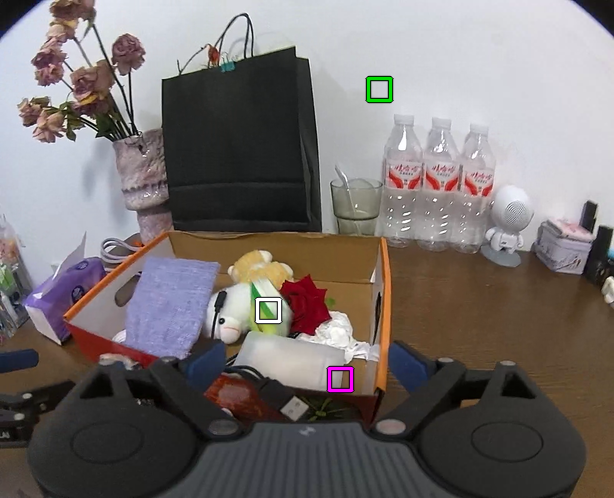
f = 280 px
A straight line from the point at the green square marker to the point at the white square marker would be 40.4 centimeters long.
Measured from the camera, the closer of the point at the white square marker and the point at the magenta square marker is the point at the magenta square marker.
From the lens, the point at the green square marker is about 39.1 centimeters away.
